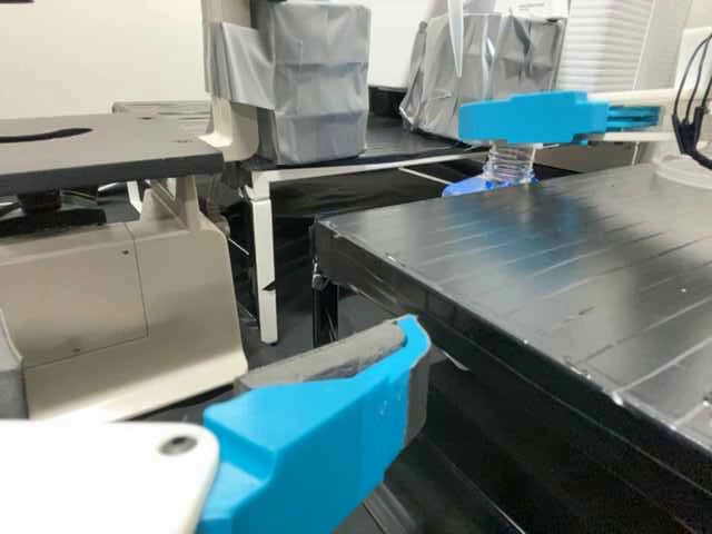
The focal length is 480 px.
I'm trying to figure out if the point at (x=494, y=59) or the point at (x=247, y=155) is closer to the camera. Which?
The point at (x=247, y=155).

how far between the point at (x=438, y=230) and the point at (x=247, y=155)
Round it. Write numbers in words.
Eighteen centimetres.

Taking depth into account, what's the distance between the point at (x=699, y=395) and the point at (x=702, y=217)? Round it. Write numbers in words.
Twenty centimetres.

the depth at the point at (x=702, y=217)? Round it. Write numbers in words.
Twenty-nine centimetres.

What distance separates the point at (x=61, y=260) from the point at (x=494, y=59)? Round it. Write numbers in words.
Thirty-eight centimetres.

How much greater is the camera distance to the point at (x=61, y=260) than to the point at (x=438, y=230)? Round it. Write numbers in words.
Five centimetres.

